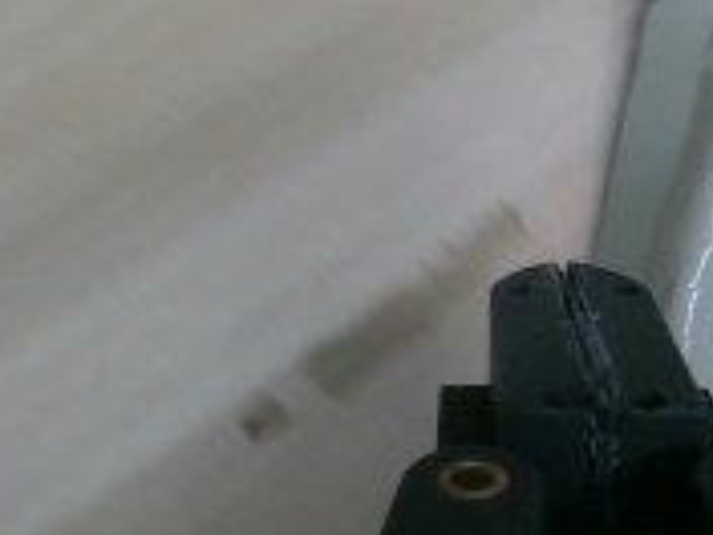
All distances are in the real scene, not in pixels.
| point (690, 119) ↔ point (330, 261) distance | 6 cm. |
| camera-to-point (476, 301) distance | 13 cm. |
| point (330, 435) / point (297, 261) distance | 3 cm. |
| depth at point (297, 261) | 13 cm. |
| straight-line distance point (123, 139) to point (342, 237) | 4 cm. |
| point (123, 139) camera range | 14 cm. |
